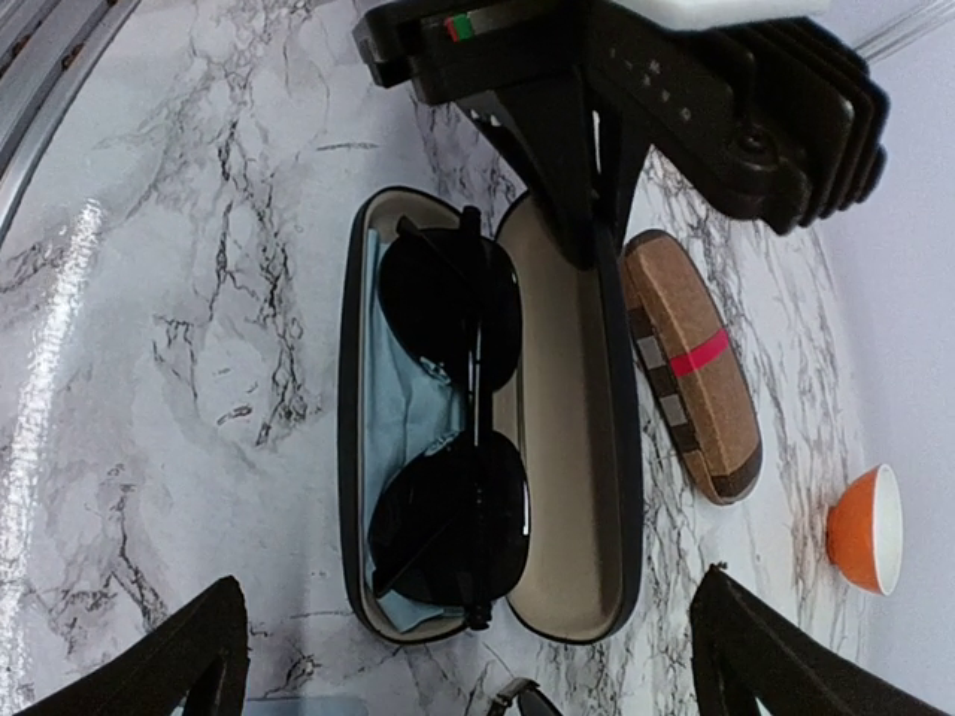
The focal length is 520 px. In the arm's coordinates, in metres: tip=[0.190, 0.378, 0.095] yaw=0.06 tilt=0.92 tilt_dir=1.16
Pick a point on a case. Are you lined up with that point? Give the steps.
Case: pixel (564, 409)
Going straight down, the gripper lands at: (363, 585)
Offset right in the image ≈ 0.058 m
Offset up in the image ≈ 0.057 m
Image right, in the arm's axes = (cos(yaw), sin(yaw)) = (cos(0.06), sin(0.06)) = (0.998, 0.060)
Image up, in the arm's axes = (-sin(yaw), cos(yaw)) = (-0.060, 0.998)
Move = offset right × image right + offset up × image up = 0.058 × (0.998, 0.060) + 0.057 × (-0.060, 0.998) = (0.054, 0.060) m
Target = tip + move = (0.190, 0.378) + (0.054, 0.060) = (0.244, 0.438) m
Length of the move = √(0.054² + 0.060²) = 0.081 m
Lined up (within 0.02 m)? 0.081 ≥ 0.02, so no
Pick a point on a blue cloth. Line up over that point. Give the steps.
Blue cloth: pixel (412, 406)
Going straight down, the gripper lands at: (363, 585)
Offset right in the image ≈ 0.018 m
Offset up in the image ≈ 0.059 m
Image right, in the arm's axes = (cos(yaw), sin(yaw)) = (cos(0.06), sin(0.06)) = (0.998, 0.060)
Image up, in the arm's axes = (-sin(yaw), cos(yaw)) = (-0.060, 0.998)
Move = offset right × image right + offset up × image up = 0.018 × (0.998, 0.060) + 0.059 × (-0.060, 0.998) = (0.014, 0.060) m
Target = tip + move = (0.190, 0.378) + (0.014, 0.060) = (0.204, 0.438) m
Length of the move = √(0.014² + 0.060²) = 0.062 m
Already lined up (within 0.02 m)? 0.062 ≥ 0.02, so no
